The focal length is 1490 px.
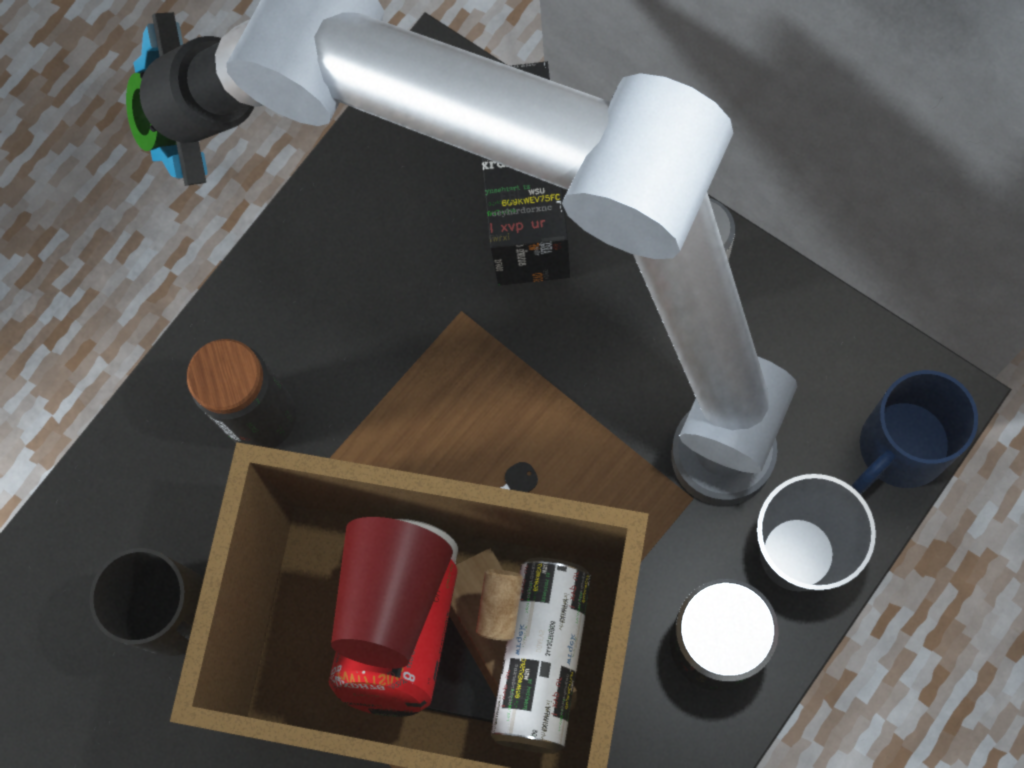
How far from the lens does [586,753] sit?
116.7 centimetres

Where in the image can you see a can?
[542, 657]

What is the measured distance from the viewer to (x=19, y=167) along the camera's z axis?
2180 mm

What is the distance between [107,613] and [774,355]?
1.892 ft

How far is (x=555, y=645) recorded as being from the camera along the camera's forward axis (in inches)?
42.04

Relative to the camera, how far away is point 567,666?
1070mm

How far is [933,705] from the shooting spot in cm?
190.6

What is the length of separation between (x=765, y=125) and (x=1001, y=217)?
0.879ft

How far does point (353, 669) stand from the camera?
1061 millimetres

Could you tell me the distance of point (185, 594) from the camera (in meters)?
1.126

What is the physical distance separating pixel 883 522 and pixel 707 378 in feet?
1.073

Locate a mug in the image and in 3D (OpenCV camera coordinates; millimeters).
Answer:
(919, 428), at (333, 36, 1220)

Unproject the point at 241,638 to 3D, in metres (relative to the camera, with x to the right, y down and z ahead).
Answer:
(-0.205, 0.193, 1.131)

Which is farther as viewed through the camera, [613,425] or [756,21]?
[756,21]

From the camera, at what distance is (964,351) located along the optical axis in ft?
5.544

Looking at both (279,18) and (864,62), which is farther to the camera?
(864,62)

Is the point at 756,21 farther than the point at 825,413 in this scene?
Yes

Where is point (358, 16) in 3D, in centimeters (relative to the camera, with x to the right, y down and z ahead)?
(-8.3, -19.8, 80.4)

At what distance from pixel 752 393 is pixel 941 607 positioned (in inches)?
41.60
